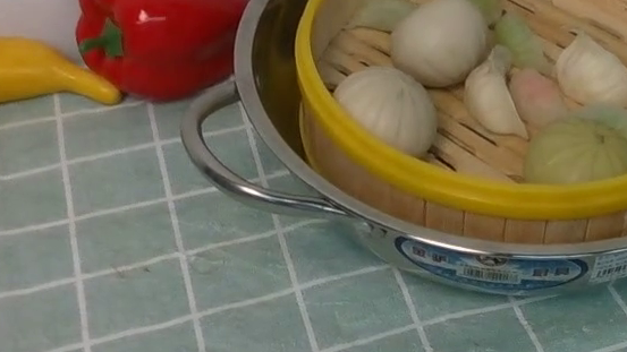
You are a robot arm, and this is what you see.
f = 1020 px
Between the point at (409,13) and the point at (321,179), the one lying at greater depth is the point at (409,13).
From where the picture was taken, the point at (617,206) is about 416 millimetres away.
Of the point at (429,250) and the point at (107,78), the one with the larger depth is the point at (107,78).
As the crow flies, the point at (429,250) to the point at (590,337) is 90 millimetres.
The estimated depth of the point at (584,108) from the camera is 481 millimetres.
